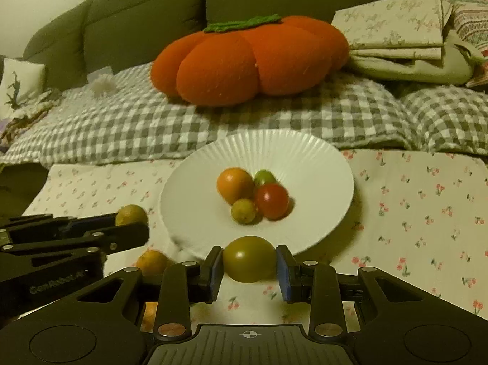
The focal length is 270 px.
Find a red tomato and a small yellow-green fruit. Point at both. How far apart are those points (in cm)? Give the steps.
Red tomato: pixel (272, 201), depth ≈ 27.3 cm
Small yellow-green fruit: pixel (244, 211), depth ≈ 27.6 cm
Offset in the image plane ≈ 3.1 cm
Depth offset = 27.6 - 27.3 = 0.3 cm
Straight-line distance = sqrt(offset in the image plane^2 + depth offset^2) = sqrt(3.1^2 + 0.3^2) = 3.1 cm
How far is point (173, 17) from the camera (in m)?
0.752
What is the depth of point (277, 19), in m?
0.393
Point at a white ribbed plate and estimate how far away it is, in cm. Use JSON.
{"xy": [307, 162], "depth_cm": 31.5}
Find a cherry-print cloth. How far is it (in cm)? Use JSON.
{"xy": [429, 212], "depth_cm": 25.2}
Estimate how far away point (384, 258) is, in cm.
22.7
